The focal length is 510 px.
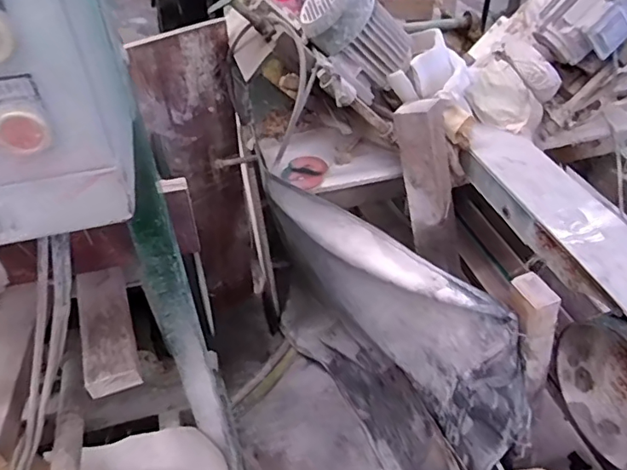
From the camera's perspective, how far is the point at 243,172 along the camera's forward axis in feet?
4.729

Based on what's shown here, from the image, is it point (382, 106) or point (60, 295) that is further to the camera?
point (382, 106)

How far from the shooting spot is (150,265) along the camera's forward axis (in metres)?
0.664

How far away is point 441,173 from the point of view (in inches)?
42.77

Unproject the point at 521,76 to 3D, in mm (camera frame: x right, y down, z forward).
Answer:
(487, -371, 1161)

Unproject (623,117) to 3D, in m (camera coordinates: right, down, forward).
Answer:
(0.877, -0.332, 1.391)

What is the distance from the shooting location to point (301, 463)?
1.356 m

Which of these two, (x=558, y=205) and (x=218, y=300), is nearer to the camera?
(x=558, y=205)

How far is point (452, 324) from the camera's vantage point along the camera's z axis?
3.352 feet

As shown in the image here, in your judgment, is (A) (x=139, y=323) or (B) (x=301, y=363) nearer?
(A) (x=139, y=323)

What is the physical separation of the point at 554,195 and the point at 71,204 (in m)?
0.879

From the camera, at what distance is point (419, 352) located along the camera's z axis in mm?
1164

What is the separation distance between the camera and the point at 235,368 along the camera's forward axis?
151.6 cm

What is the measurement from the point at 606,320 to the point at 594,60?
72.0cm

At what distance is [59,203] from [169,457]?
0.751 meters

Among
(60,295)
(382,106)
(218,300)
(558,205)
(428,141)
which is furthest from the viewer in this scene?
(218,300)

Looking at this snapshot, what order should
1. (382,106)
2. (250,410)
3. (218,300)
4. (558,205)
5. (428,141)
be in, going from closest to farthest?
(558,205)
(428,141)
(382,106)
(250,410)
(218,300)

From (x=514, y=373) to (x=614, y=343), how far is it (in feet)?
0.610

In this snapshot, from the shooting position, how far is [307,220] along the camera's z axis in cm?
109.6

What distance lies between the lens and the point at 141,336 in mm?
980

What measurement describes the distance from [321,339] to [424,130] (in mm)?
765

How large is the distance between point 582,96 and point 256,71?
32.13 inches

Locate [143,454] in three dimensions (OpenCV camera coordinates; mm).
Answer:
(-311, 403, 951)
